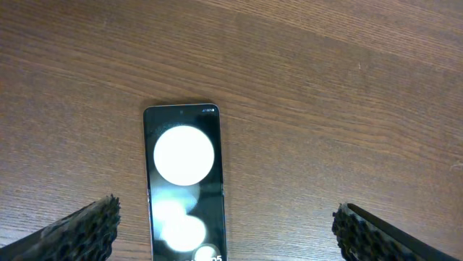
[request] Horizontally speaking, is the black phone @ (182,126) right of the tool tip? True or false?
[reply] false
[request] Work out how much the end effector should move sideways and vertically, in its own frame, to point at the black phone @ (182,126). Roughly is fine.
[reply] Shift 2 in to the left and 1 in down.
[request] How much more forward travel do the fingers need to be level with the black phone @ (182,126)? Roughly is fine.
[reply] The black phone @ (182,126): 5 in.
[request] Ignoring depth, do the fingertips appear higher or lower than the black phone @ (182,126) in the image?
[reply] The fingertips are lower in the image.
